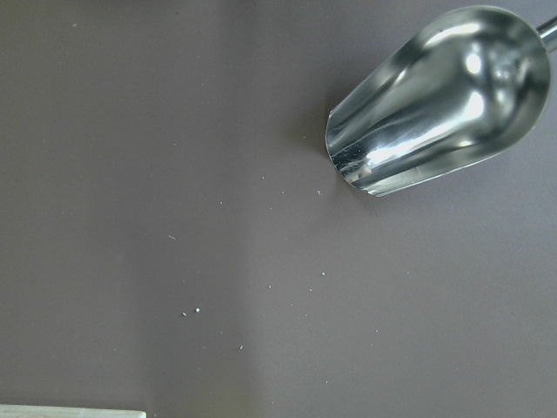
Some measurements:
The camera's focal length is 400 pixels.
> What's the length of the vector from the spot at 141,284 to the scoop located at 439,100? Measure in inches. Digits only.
10.2
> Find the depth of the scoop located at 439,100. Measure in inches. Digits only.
11.0
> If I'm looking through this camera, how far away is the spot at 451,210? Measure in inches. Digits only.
12.1
